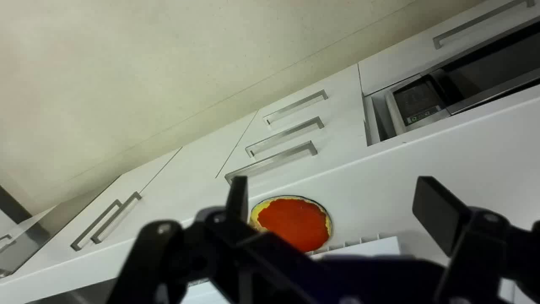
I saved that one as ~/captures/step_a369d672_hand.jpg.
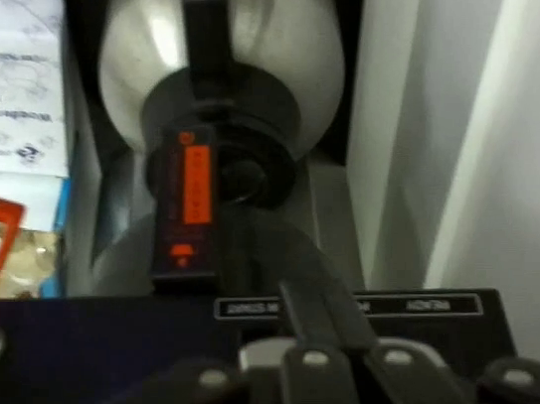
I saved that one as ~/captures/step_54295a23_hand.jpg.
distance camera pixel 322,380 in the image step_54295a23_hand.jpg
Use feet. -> about 0.4 feet
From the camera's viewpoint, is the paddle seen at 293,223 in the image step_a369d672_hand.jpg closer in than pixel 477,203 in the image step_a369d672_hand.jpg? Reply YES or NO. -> NO
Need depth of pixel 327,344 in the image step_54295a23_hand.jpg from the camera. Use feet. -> about 0.4 feet
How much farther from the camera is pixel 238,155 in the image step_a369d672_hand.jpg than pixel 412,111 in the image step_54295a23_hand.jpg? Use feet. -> 1.3 feet
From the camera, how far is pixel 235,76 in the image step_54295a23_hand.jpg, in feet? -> about 1.4 feet
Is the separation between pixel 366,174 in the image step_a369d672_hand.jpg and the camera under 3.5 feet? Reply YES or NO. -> YES
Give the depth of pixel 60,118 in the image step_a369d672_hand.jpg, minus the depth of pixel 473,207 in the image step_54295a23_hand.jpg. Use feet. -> 4.3 feet
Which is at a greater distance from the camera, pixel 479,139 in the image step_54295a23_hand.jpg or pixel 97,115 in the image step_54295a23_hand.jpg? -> pixel 97,115 in the image step_54295a23_hand.jpg
